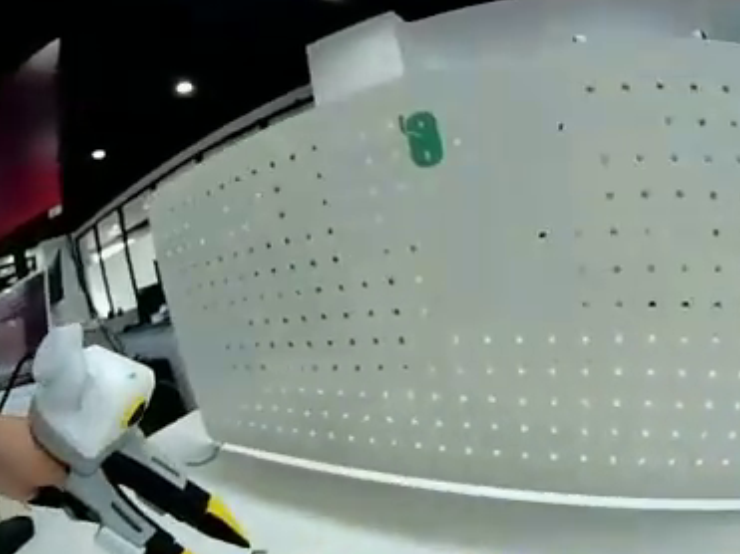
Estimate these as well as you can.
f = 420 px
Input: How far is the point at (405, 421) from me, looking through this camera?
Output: 371 mm.
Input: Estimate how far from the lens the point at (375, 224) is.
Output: 351 mm.
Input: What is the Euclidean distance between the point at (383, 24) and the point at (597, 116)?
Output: 2848 mm.
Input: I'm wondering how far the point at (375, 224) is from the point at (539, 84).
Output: 173 mm.
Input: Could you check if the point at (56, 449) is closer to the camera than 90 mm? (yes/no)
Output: No.
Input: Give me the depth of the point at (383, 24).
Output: 2560 mm.
